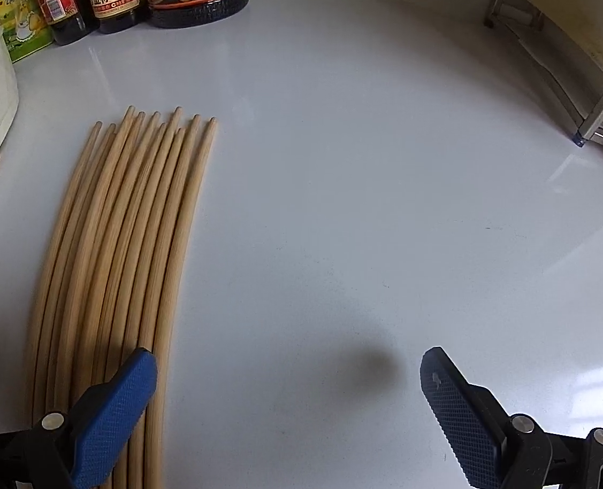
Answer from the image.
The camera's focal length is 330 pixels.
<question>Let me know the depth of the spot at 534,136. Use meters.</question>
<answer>0.195 meters</answer>
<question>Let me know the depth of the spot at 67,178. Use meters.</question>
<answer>0.159 meters</answer>
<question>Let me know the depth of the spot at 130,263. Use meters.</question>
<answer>0.130 meters</answer>
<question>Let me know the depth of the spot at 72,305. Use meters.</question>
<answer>0.115 meters</answer>
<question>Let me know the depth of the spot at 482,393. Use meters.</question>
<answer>0.076 meters</answer>
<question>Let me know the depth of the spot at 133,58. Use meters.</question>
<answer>0.221 meters</answer>
